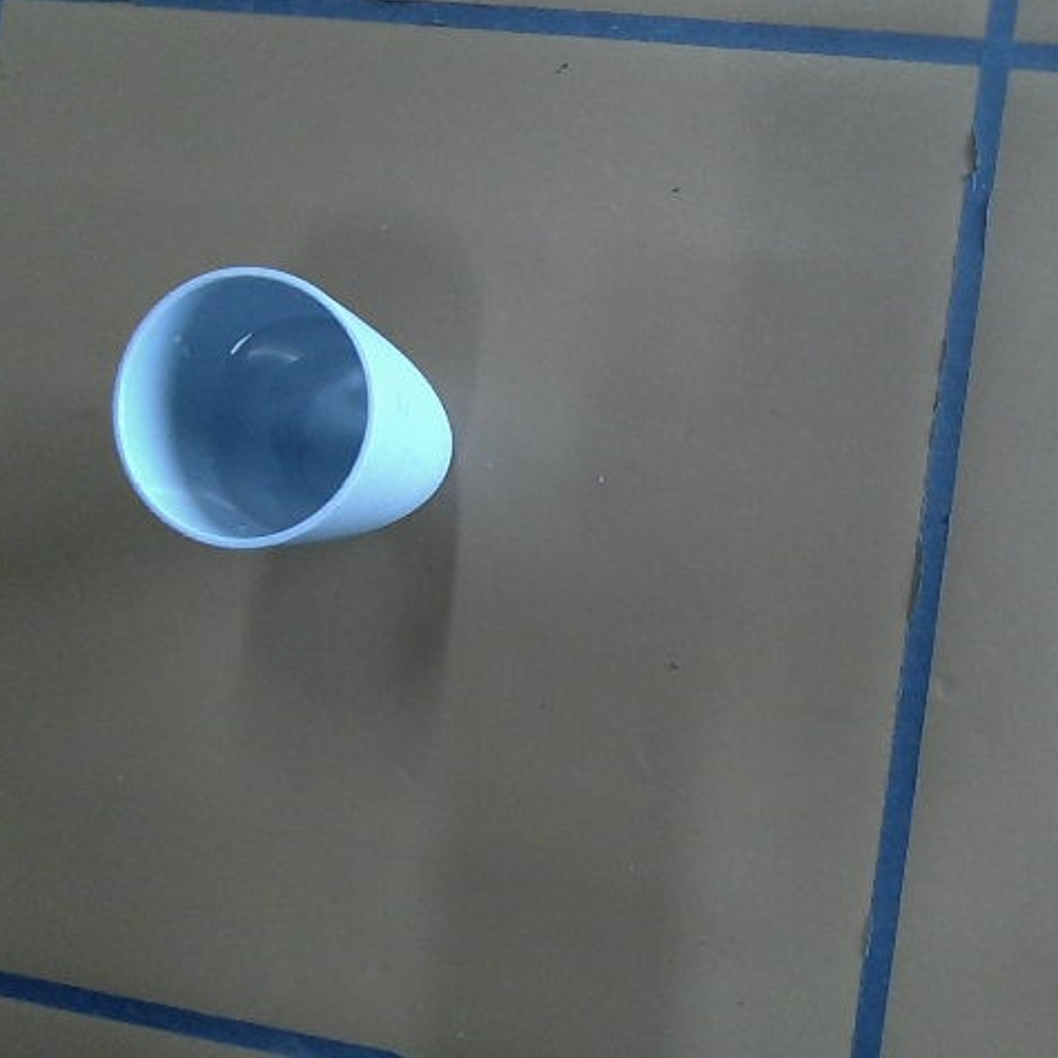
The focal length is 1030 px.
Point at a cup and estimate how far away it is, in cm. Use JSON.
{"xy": [275, 424], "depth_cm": 36.4}
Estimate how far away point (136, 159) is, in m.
0.41
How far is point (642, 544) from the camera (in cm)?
38.2
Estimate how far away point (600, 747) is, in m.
0.38
